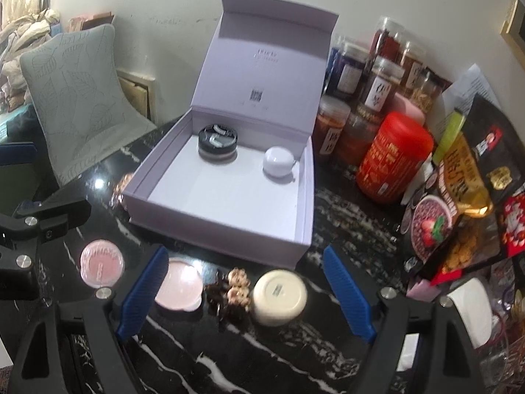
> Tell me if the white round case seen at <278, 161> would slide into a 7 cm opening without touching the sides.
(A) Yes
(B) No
(A)
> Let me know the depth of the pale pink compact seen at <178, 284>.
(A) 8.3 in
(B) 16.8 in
(A)
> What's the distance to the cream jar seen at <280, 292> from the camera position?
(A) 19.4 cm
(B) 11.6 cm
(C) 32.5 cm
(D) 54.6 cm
(A)
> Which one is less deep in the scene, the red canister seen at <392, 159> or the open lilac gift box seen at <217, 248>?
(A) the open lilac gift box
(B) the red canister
(A)
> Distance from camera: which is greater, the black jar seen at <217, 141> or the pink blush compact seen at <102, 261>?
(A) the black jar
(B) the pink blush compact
(A)
